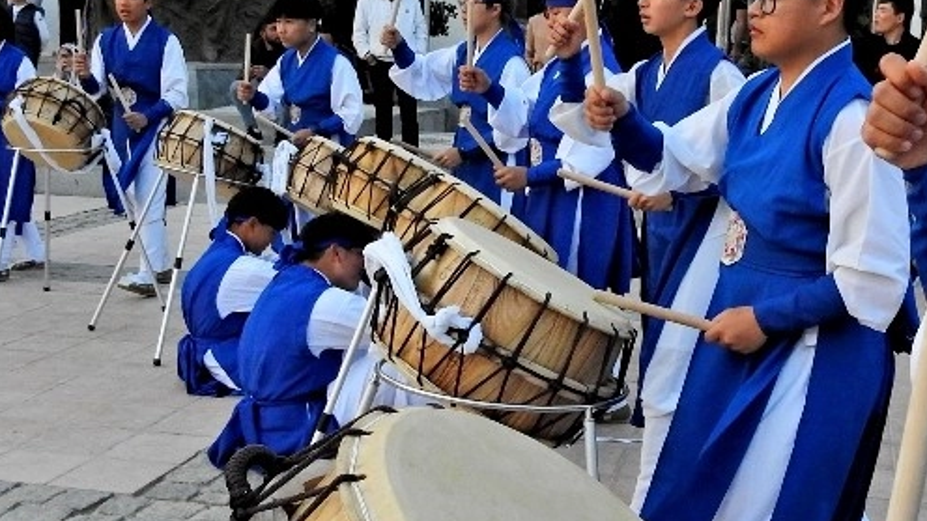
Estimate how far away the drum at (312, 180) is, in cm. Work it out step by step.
Edge pixels: (323, 137), (305, 213)
Actual size ≈ 28.3 cm
Apparent size = √((323 - 305)² + (213 - 137)²) = 78 px
Focal length ≈ 1350 px
Distance from the camera = focal length · actual size / apparent size = 1350 · 28.3 / 78 = 489.8 cm
